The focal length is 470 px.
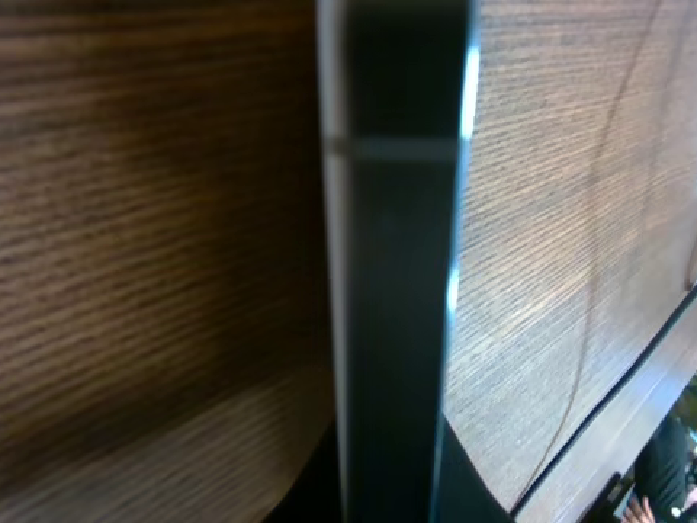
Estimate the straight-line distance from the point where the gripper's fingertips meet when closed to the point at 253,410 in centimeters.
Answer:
2.8

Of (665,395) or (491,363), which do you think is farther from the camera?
(665,395)

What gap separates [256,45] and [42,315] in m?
0.050

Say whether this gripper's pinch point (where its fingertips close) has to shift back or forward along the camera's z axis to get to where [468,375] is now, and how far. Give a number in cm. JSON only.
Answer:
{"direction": "forward", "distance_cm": 6.6}

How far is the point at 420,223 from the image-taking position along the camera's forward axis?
0.157ft

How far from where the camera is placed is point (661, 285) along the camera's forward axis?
0.309 meters

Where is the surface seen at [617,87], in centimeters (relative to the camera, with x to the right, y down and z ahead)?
(9.6, -6.2, 15.9)

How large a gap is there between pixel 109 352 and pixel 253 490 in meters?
0.053

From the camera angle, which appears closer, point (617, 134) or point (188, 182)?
point (188, 182)

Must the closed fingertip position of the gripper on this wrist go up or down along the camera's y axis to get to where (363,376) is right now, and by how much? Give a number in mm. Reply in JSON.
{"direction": "up", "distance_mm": 20}

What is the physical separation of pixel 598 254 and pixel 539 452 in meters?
0.121

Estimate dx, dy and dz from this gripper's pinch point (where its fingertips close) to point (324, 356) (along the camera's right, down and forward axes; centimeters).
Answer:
(-1.3, -1.2, 1.4)

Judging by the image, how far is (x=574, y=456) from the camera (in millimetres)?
319

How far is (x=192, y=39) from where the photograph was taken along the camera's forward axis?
6.8 centimetres

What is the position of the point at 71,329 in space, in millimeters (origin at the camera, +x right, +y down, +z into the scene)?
(-40, 10, 72)

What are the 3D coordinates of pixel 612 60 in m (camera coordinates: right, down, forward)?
(0.088, -0.067, 0.149)

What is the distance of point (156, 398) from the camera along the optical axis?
0.085 meters

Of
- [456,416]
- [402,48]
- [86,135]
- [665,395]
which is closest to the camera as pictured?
[402,48]

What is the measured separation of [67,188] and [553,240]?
0.503 ft

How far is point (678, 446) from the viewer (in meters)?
1.424

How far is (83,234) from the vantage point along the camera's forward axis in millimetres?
68

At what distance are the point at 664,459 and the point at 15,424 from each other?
1824 millimetres

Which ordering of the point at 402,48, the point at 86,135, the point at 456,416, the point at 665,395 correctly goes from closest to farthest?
the point at 402,48 → the point at 86,135 → the point at 456,416 → the point at 665,395

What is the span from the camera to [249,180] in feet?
0.265

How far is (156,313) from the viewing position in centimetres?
7.9

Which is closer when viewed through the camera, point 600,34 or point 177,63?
point 177,63

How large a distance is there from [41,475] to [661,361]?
0.496 meters
